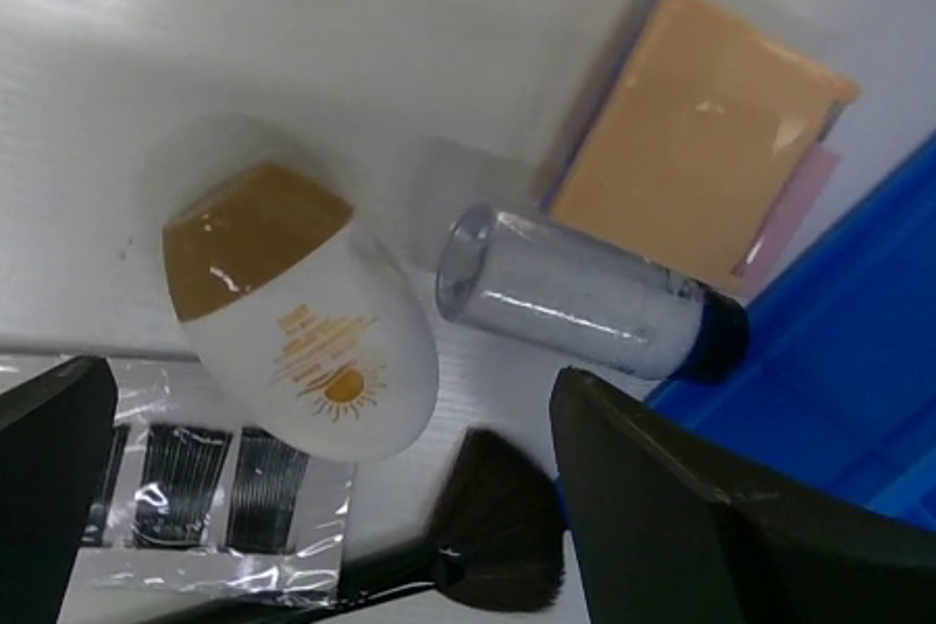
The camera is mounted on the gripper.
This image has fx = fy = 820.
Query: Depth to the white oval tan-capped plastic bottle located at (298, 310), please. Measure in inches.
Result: 8.5 inches.
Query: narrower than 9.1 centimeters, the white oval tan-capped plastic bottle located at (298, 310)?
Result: Yes.
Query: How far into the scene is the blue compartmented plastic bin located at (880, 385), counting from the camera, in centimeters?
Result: 21.8 centimeters.
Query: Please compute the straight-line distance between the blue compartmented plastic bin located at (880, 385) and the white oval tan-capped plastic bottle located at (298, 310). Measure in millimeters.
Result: 158 millimeters.
